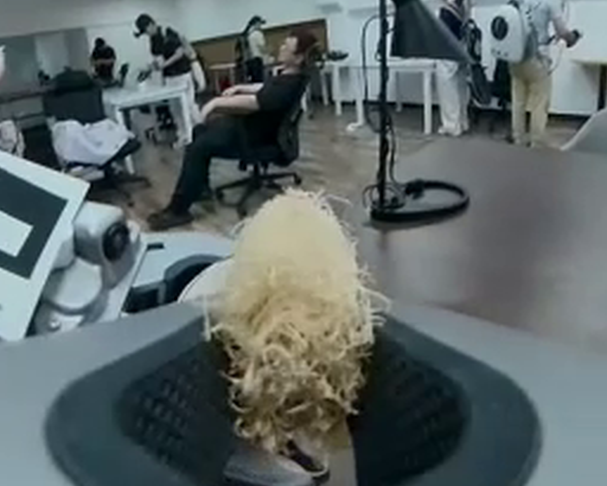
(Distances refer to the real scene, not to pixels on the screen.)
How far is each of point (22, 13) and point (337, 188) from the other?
5056 millimetres

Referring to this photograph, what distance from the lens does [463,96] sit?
3.049m

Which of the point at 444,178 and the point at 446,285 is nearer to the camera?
the point at 446,285

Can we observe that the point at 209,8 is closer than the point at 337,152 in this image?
No

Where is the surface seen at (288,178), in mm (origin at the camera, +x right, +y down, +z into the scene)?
(-120, -485, 2740)

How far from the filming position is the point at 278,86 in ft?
6.236

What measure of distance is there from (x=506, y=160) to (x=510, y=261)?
17.26 inches

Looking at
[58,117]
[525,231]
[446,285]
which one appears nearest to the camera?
[446,285]

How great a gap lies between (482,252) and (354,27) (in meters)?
4.828

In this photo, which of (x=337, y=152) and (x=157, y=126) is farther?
(x=157, y=126)

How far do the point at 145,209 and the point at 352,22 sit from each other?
3795mm

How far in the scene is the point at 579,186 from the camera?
0.646 meters

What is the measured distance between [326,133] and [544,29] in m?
2.433

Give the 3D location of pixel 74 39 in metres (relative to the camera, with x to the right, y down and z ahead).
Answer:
(-3.492, -2.785, 4.173)

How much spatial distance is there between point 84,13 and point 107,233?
6026 millimetres

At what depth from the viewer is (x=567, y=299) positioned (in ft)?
1.376

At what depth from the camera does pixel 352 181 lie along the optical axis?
2685mm

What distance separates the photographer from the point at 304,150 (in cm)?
342.4

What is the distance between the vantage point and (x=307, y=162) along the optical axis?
123.48 inches

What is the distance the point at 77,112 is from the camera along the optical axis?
8.813ft

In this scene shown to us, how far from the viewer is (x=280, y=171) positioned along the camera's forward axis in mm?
2974

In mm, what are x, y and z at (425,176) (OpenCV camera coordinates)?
(282, -143, 793)

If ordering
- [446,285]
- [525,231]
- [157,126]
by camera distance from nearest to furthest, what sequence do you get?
[446,285], [525,231], [157,126]
